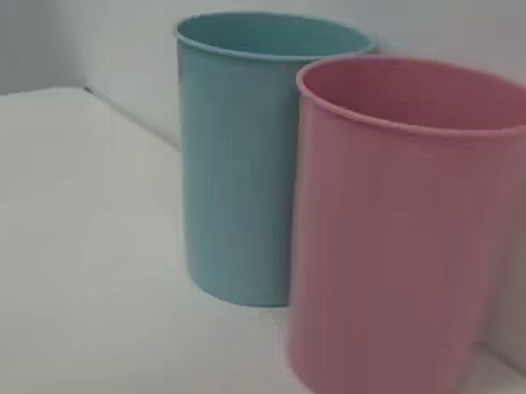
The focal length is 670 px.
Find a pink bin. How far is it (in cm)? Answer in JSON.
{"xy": [405, 210], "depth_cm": 40.5}
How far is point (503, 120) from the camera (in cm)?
47.5
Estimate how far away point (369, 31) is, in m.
0.575
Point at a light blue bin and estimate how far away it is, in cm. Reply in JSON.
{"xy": [239, 90], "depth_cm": 49.3}
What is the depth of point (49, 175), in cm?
79.7
